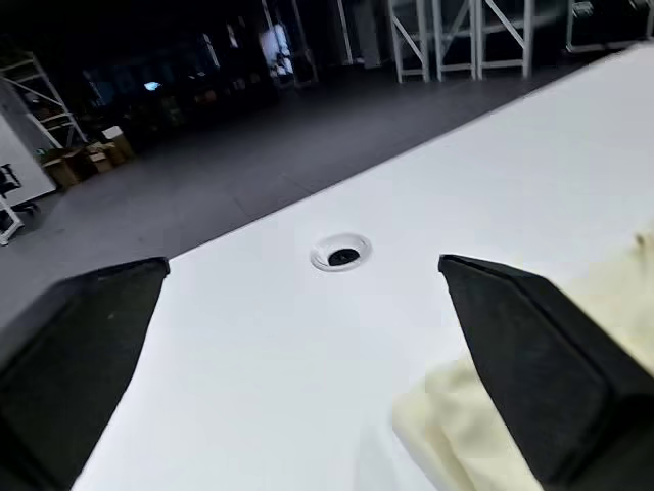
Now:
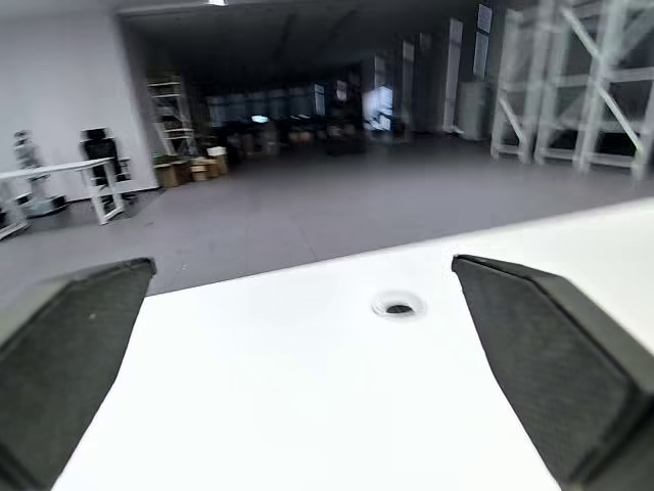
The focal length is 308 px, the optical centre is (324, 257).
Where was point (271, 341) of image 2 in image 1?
[203, 332]
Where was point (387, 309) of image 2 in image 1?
[329, 257]
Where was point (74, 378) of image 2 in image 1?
on the gripper
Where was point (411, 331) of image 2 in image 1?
[362, 275]
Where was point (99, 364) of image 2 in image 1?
on the gripper
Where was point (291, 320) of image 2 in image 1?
[224, 300]
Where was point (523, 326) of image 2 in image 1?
on the gripper
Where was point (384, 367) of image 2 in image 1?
[341, 324]
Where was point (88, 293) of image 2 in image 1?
on the gripper
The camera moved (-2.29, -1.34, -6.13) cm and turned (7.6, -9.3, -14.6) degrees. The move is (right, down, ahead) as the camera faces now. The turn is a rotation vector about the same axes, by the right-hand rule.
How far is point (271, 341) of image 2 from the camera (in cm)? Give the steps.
Same point in image 1: (203, 332)
Lens distortion: small
Without the rotation = (203, 332) rotated by (-7.6, 9.3, 14.6) degrees = (235, 345)
Shift in x = 235 - 271 = -36 px
Pixels from centre = 235 - 324 = -89 px
Depth = (focal length × move right - pixels from centre × move ahead) / shift = (308 × (-2.29) - (-89) × (-6.13)) / (-36) = (-705.32 - 545.57) / (-36) = -1250.89 / (-36) = 34.7 cm
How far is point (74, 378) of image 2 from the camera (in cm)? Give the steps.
Same point in image 1: it moves with the camera, so can't triangulate
Estimated depth ≈ 6.2 cm
